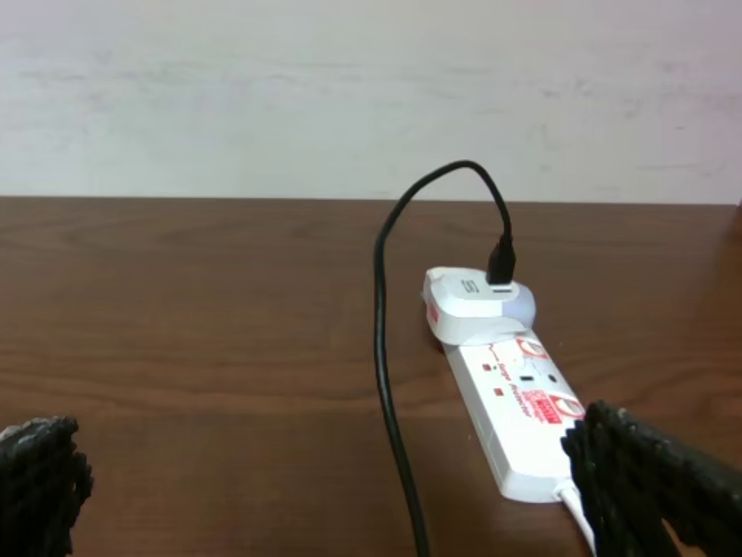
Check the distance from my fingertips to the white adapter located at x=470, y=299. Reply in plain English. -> 26.4 centimetres in a straight line.
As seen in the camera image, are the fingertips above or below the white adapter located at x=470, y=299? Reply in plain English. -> The fingertips appear below the white adapter located at x=470, y=299 in the camera image.
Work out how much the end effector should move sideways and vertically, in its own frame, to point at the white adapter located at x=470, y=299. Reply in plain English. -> Go 10.5 centimetres right and 8.2 centimetres down.
